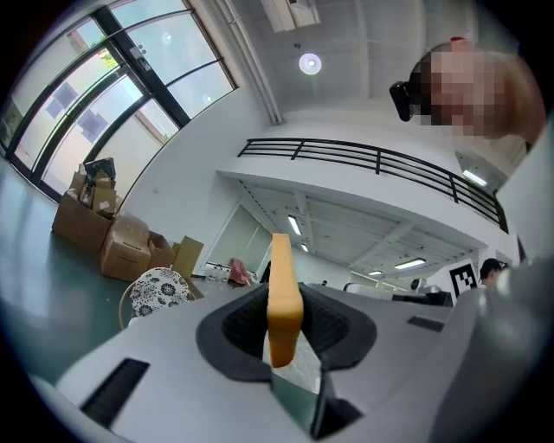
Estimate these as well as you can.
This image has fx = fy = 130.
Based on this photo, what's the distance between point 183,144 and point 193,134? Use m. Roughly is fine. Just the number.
0.3
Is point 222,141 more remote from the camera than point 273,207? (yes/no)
No.
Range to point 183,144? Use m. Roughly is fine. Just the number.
2.0
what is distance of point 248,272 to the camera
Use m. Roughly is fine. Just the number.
5.3
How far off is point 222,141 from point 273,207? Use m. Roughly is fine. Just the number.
2.2
